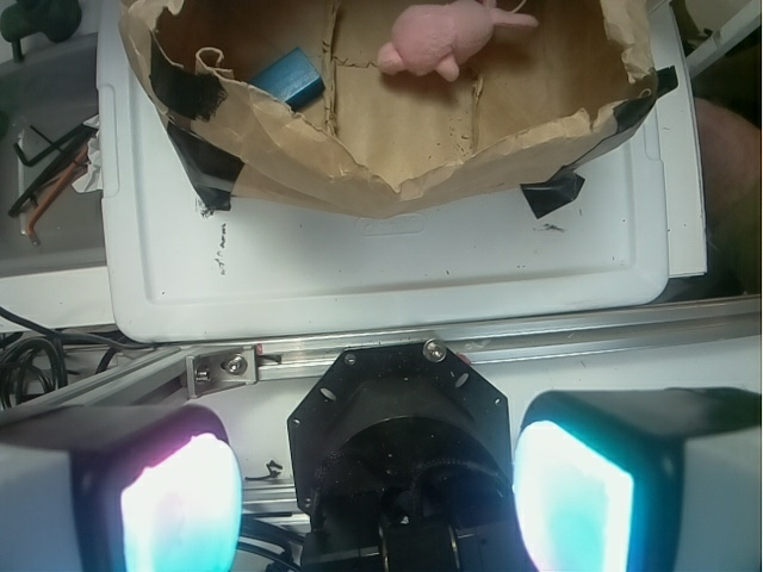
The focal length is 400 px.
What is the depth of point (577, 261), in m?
0.287
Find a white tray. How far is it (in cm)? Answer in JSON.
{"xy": [358, 274], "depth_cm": 29.3}
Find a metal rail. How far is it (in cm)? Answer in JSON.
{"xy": [312, 356], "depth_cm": 29.8}
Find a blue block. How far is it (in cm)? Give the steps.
Position in the image: (289, 75)
Edge pixels: (274, 63), (303, 107)
Size in the image = sqrt((303 - 274)^2 + (107 - 63)^2) = 53 px
Physical size: about 3.7 cm
Distance = focal length * physical size / size in the image = 400 * 3.7 / 53 = 27.9 cm
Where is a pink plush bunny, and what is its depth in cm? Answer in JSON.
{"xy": [445, 37], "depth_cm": 25.0}
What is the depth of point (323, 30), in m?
0.284
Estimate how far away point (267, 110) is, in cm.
15.8
